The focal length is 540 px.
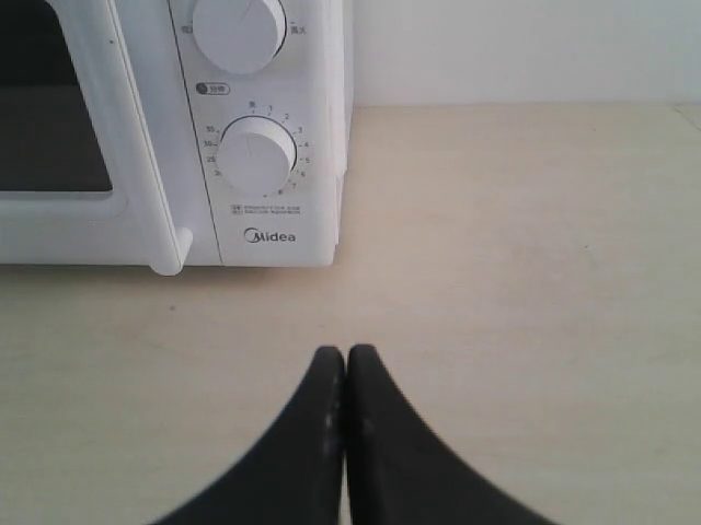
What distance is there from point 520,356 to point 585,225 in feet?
0.533

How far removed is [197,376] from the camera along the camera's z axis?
1.074ft

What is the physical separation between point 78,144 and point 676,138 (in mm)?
561

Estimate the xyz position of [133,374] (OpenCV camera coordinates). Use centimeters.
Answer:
(-13.1, 8.2, 33.0)

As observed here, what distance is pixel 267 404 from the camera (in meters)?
0.310

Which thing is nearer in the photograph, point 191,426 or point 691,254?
point 191,426

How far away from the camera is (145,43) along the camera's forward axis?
0.288 metres

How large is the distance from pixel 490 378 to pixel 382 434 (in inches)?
10.20

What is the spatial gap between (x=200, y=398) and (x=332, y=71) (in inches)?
7.98

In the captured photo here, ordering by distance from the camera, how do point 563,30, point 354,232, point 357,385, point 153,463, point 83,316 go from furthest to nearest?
1. point 563,30
2. point 354,232
3. point 83,316
4. point 153,463
5. point 357,385

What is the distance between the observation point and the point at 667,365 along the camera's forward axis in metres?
0.327

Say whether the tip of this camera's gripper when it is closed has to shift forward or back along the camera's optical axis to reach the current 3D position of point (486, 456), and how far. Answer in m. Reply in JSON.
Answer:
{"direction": "forward", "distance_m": 0.161}

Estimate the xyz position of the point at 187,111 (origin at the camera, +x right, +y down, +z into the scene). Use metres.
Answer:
(-0.092, -0.074, 0.311)

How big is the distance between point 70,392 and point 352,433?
0.281 metres

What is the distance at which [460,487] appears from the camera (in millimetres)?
67

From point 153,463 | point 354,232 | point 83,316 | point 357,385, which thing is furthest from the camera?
point 354,232

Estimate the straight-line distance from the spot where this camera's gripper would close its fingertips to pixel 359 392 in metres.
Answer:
0.026

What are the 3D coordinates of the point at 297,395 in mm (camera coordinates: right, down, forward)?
(-9, 27, 93)

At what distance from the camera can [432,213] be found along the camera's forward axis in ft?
1.517

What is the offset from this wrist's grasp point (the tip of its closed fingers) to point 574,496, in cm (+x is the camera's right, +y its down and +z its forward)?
(11.0, 9.2, 14.4)

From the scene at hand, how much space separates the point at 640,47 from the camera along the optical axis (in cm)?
58.8

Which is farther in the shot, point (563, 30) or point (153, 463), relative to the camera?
point (563, 30)

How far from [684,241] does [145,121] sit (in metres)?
0.399

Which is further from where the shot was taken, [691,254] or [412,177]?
[412,177]

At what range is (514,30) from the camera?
58.2 centimetres

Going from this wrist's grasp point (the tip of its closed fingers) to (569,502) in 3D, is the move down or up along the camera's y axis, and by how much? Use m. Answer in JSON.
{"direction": "down", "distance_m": 0.094}

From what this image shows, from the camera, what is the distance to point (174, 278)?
400 millimetres
